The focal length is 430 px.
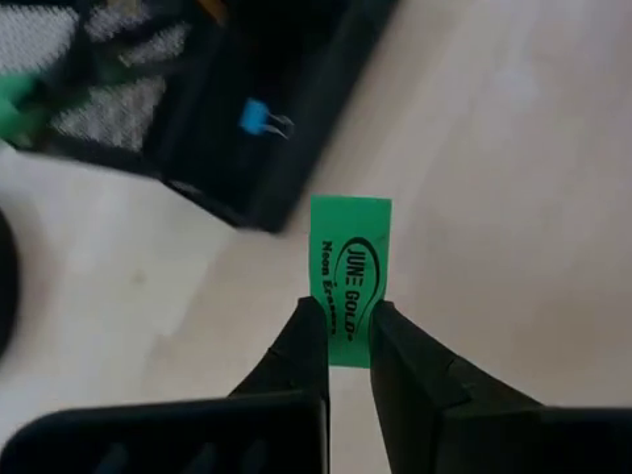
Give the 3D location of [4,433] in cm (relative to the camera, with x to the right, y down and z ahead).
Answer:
(-21.8, 13.8, 29.3)

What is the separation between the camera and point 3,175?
11.96 inches

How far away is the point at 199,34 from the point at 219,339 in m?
0.150

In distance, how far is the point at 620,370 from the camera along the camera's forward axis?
0.159 metres

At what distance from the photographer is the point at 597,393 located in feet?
0.532

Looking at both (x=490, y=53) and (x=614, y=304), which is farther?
(x=490, y=53)

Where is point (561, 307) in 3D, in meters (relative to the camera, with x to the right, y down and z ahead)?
(0.097, 0.028, 0.168)

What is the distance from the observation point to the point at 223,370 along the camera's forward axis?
0.744 feet

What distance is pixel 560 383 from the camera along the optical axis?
167 millimetres

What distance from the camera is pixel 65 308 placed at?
274mm

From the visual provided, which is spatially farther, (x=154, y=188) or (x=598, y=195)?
(x=154, y=188)

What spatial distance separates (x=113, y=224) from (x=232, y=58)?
0.422 ft

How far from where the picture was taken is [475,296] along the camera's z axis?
18.0 centimetres

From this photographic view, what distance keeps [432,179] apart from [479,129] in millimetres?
28

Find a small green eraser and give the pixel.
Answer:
(350, 269)

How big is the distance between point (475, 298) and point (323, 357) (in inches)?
4.95

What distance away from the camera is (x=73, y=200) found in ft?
0.902

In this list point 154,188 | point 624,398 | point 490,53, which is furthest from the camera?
point 154,188
